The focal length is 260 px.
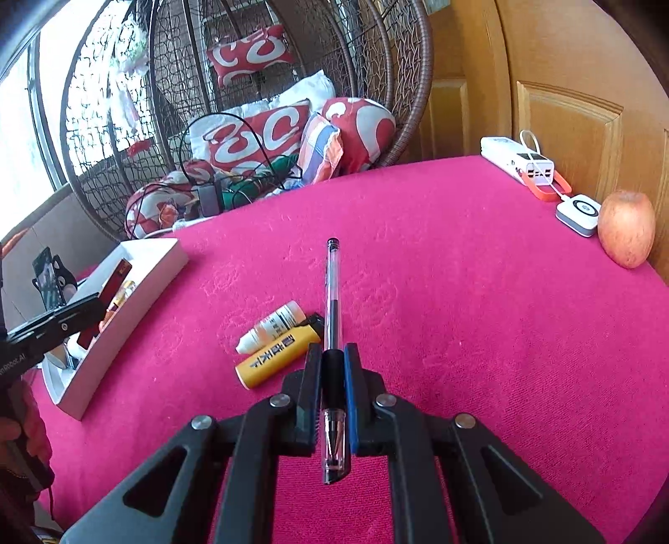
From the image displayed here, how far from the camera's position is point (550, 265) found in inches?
7.10

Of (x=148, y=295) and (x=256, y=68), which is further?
(x=256, y=68)

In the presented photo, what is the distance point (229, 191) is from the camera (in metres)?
0.519

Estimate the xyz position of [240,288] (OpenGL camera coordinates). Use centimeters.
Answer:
(-9.9, -0.6, -26.8)

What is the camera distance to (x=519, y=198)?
26.8 centimetres

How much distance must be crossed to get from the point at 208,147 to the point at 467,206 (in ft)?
2.737

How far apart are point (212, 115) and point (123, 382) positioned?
96.2 cm

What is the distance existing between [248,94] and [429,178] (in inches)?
35.10

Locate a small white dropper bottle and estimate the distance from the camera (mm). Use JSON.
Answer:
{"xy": [272, 327], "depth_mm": 194}

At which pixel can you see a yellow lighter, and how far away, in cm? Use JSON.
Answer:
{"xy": [276, 356], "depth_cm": 17.9}

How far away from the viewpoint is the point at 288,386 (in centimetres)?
9.1

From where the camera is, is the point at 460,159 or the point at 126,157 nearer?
the point at 460,159

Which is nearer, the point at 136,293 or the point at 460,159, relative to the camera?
the point at 136,293

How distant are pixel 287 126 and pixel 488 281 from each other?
30.68 inches

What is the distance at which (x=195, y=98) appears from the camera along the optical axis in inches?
28.49

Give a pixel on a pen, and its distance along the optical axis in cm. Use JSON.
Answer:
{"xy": [333, 318], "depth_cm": 13.6}

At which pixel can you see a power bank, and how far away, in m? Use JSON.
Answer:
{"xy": [517, 161], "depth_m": 0.285}

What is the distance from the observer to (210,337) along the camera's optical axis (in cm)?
22.6

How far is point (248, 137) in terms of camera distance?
2.364 ft

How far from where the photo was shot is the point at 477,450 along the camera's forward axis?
0.164 feet

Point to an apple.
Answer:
[626, 228]

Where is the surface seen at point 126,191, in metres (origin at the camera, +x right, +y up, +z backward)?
(-0.633, 0.282, -0.568)
